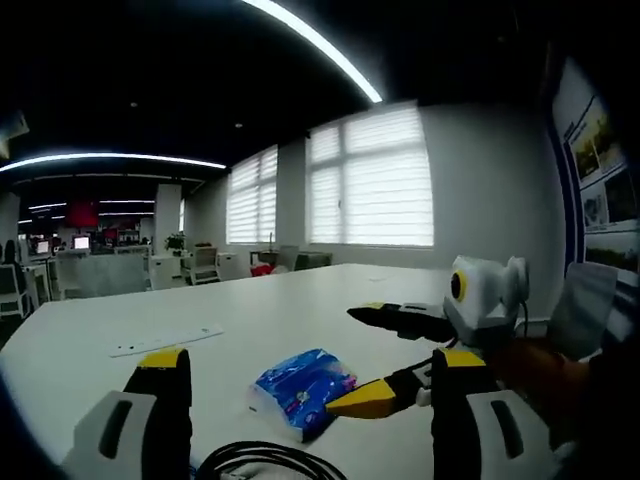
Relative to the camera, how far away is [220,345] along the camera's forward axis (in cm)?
39.6

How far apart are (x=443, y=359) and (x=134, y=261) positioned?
1.44 m

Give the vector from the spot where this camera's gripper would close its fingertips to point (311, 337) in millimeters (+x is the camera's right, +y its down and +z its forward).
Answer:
(-6, 140, 339)

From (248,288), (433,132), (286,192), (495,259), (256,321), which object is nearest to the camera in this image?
(256,321)

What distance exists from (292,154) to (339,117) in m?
0.97

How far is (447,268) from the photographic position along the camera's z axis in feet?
5.95

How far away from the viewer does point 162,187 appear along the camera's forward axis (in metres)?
4.42

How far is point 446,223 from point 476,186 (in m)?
0.52

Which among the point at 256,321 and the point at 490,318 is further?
the point at 256,321

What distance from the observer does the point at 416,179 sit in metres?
1.98

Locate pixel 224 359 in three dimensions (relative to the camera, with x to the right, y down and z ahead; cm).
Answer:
(-17.3, 20.0, 34.4)

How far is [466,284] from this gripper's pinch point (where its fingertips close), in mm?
131

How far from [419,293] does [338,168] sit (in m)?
2.20

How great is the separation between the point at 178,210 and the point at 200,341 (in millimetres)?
5845

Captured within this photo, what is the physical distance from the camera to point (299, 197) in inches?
119.12

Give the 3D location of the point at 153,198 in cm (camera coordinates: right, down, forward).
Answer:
(-443.1, -153.6, 442.7)

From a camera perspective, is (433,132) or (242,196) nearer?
(433,132)

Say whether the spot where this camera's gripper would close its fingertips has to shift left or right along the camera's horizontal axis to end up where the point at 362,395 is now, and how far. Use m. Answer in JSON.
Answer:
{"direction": "right", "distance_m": 0.035}

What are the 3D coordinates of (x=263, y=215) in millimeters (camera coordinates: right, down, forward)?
(-921, -695, 3668)

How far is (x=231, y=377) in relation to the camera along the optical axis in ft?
0.95

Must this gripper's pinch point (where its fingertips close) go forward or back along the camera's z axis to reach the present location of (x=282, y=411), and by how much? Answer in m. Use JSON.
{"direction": "forward", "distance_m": 0.061}

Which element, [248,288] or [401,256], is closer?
[248,288]

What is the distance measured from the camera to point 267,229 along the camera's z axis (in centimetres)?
360.8

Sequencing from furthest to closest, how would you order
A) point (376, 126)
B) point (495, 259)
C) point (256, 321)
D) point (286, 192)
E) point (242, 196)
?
point (242, 196) → point (286, 192) → point (376, 126) → point (495, 259) → point (256, 321)

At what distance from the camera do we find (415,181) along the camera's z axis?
1989 millimetres

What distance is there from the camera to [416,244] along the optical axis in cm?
203.3

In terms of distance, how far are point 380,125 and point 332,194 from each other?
111.5 cm
